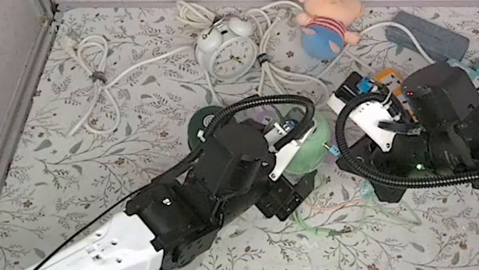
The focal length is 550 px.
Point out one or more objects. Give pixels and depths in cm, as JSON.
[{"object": "plush boy doll", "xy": [326, 13], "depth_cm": 112.4}]
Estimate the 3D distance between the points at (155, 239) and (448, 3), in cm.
93.2
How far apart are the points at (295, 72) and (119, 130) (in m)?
0.36
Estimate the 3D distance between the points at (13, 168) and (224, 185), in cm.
57.2
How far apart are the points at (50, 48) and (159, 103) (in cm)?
29.6
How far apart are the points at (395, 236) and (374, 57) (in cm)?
38.3
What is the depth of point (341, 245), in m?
0.90
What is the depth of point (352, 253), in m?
0.89
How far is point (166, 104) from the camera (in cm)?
107.4
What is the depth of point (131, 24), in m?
1.21
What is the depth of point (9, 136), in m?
1.08
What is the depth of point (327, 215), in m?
0.93
